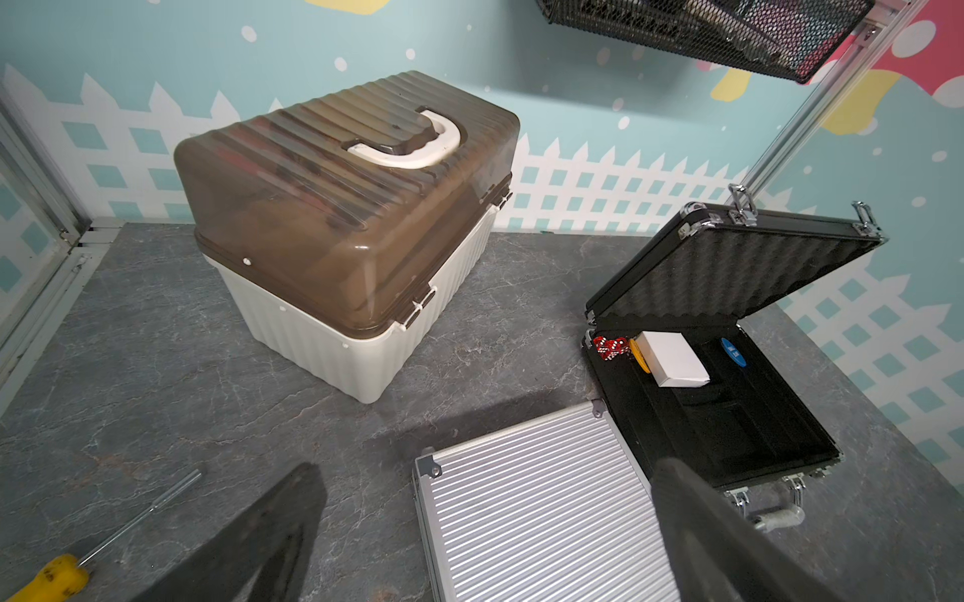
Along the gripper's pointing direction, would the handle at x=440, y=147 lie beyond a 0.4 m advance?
nope
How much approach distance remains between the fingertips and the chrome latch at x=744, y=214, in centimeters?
The chrome latch at x=744, y=214: 25.1 cm.
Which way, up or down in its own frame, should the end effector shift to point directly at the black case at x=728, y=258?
You'd move down.
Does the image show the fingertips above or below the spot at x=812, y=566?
In the image, the fingertips are above the spot at x=812, y=566.
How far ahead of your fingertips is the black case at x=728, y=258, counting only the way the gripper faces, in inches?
11.5 in from the fingertips.
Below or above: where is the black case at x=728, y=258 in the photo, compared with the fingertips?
In the photo, the black case at x=728, y=258 is above the fingertips.
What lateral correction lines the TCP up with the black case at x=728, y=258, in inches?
Maybe 10.7 in right.
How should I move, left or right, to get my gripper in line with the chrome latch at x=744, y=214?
Easy: right.
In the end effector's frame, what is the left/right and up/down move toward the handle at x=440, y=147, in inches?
Move the gripper 1.8 in left and 2.3 in up.
